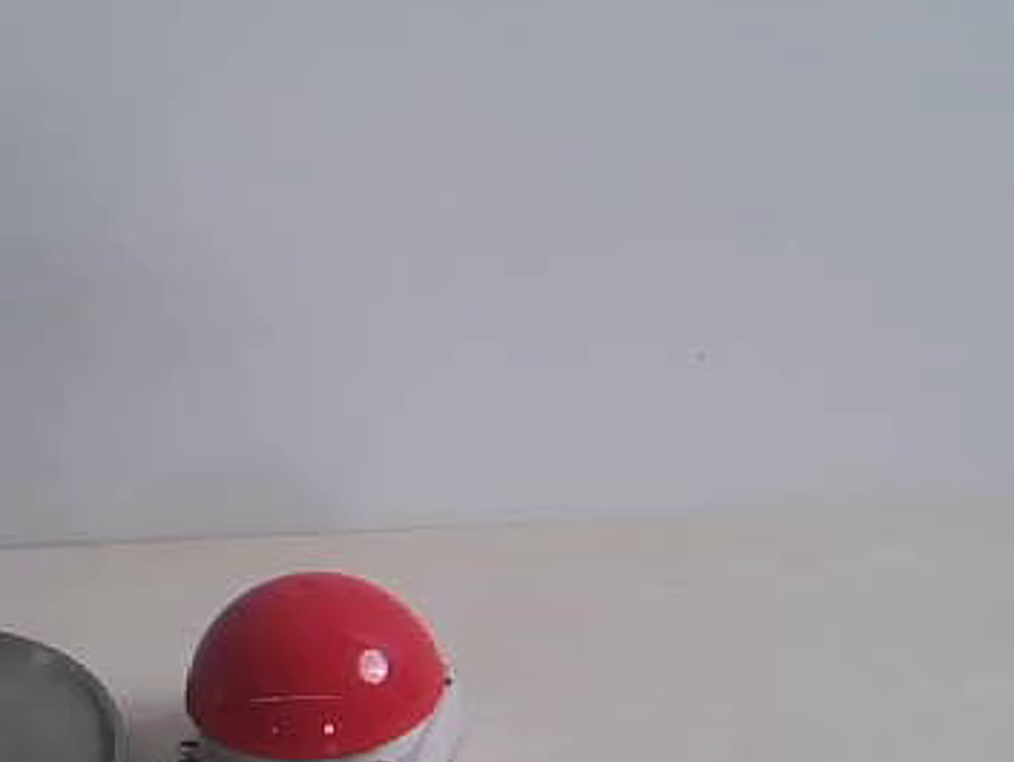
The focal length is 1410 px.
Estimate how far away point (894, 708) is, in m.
0.520
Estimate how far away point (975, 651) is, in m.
0.553
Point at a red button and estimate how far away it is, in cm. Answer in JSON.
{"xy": [314, 668], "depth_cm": 46.5}
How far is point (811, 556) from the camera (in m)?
0.640
